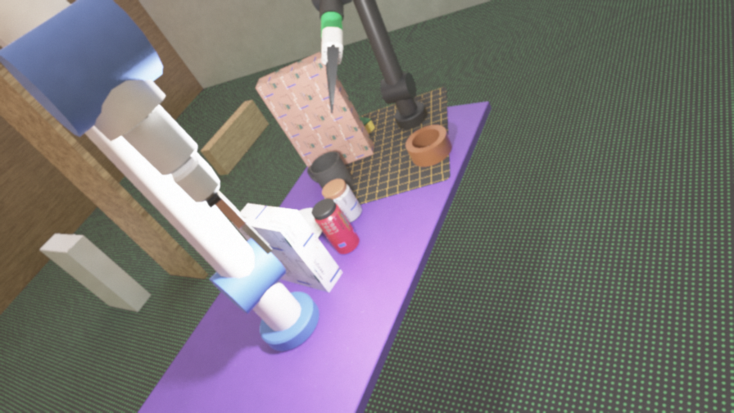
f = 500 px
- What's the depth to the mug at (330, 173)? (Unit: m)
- 1.31 m
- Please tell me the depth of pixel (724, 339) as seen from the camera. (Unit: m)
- 1.44 m
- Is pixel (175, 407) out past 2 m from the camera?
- no
